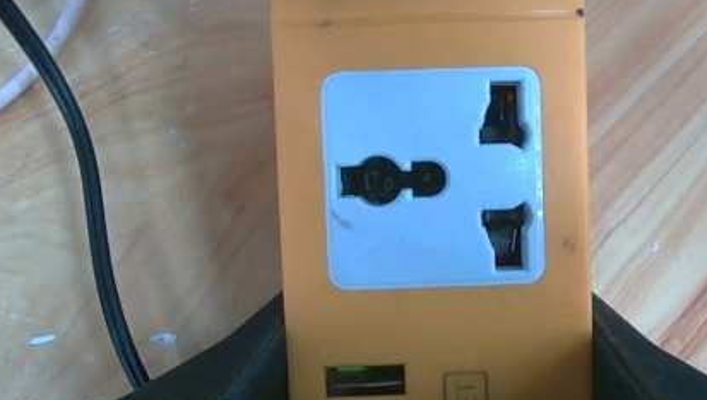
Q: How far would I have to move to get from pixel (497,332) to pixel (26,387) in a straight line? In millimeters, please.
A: 87
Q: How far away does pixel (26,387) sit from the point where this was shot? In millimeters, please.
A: 142
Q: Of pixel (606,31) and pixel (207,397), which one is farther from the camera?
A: pixel (606,31)
